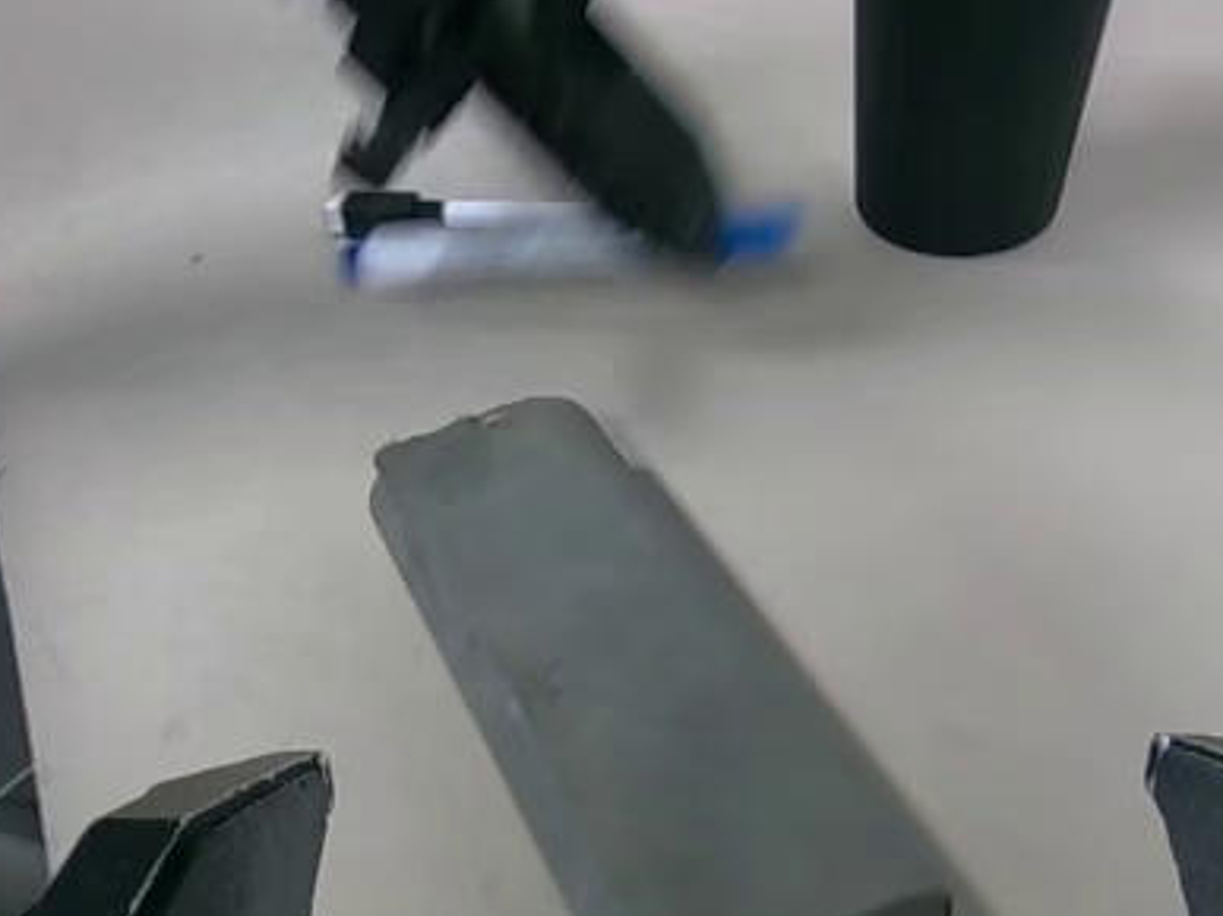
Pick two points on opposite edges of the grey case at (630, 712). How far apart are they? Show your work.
True span: about 5.9 cm
Edge pixels: (506, 776), (776, 638)
Span in the image = sqrt((776 - 506)^2 + (776 - 638)^2) = 303 px
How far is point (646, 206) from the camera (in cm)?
29.9
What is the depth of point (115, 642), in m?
0.30
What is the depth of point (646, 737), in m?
0.23
